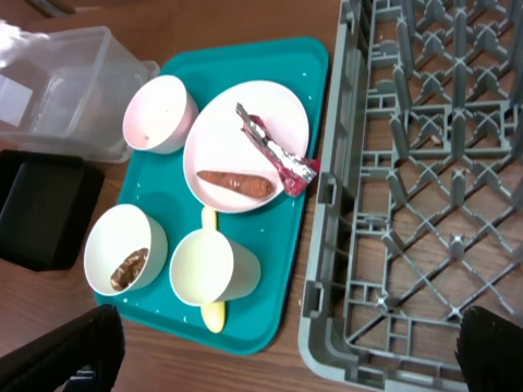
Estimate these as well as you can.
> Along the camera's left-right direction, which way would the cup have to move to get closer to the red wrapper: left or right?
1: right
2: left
1
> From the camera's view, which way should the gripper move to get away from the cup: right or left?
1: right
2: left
1
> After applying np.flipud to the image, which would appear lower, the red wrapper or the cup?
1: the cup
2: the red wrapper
2
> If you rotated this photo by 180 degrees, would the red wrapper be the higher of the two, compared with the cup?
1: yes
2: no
2
